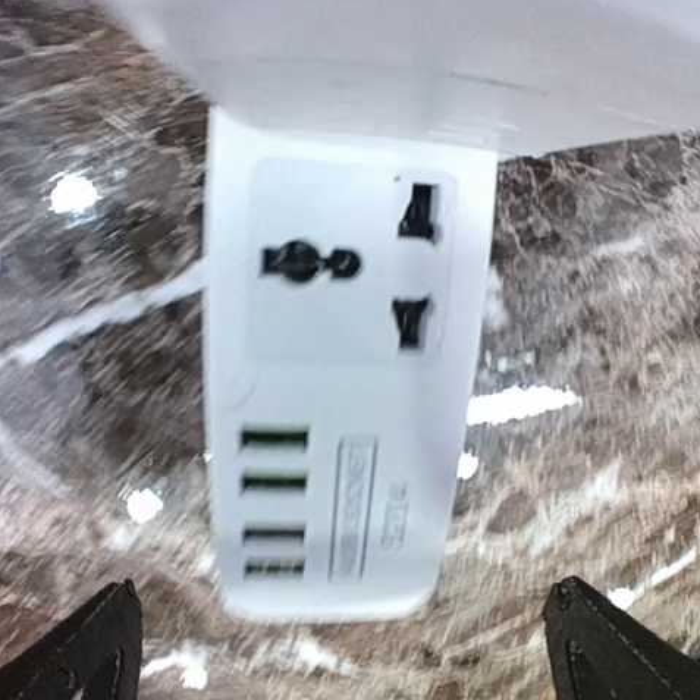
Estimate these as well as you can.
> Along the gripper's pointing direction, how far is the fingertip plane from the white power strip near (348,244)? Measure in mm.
Around 19 mm.
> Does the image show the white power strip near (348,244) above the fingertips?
Yes.
